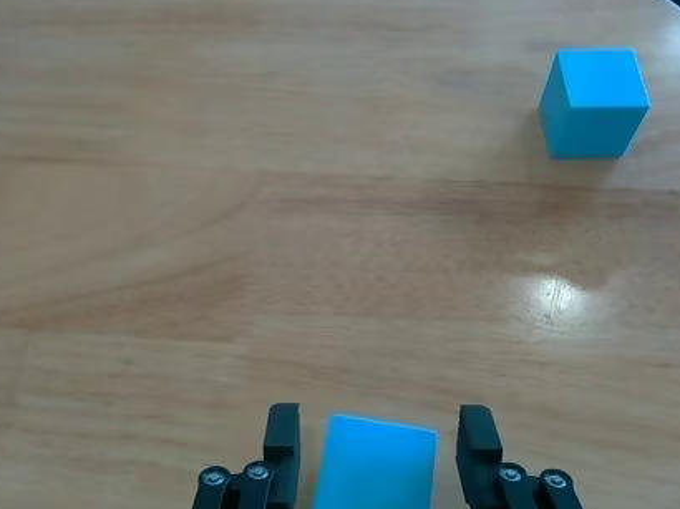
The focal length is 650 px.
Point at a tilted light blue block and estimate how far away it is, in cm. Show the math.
Location: (375, 481)
Endpoints: (317, 481), (433, 492)
Size in pixels = √((433 − 317)² + (492 − 481)²) = 117 px
Real size ≈ 3.1 cm
Depth = focal length × real size / size in pixels = 650 × 3.1 / 117 = 17.2 cm
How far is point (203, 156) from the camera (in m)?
0.270
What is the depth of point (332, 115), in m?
0.279
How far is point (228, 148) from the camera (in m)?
0.271
